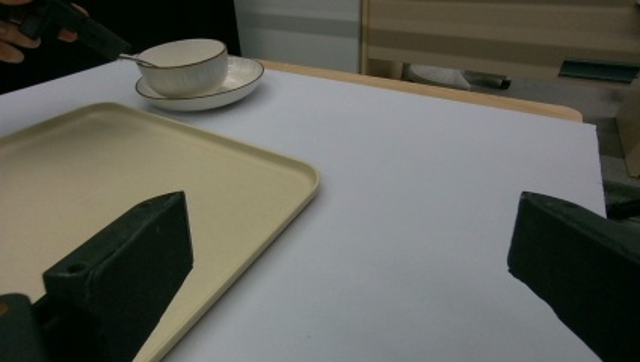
In the depth comparison of the spot at pixel (314, 157) and the spot at pixel (328, 343), the closer one is the spot at pixel (328, 343).
The distance between the camera and the spot at pixel (509, 193) comes out to 27.3cm.
The estimated depth of the spot at pixel (123, 89) from the camera is 52.0cm.
Between the spot at pixel (325, 207) and the spot at pixel (328, 343), the distance is 11.3cm.
The z-distance from the camera to the spot at pixel (115, 144) is 37.2cm.
